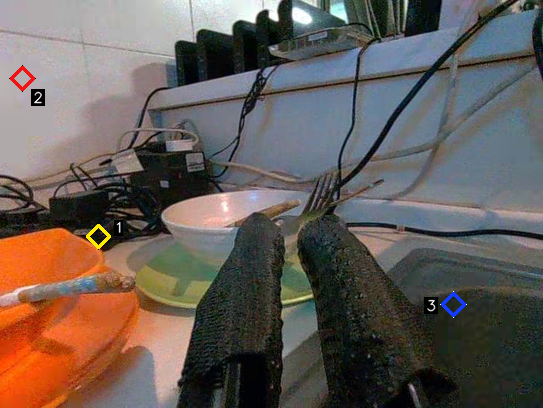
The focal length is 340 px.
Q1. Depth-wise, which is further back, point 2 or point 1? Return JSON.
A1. {"estimate": "point 2"}

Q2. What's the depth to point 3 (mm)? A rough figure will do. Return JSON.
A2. {"estimate_mm": 288}

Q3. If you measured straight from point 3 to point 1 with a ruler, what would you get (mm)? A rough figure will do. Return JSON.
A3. {"estimate_mm": 413}

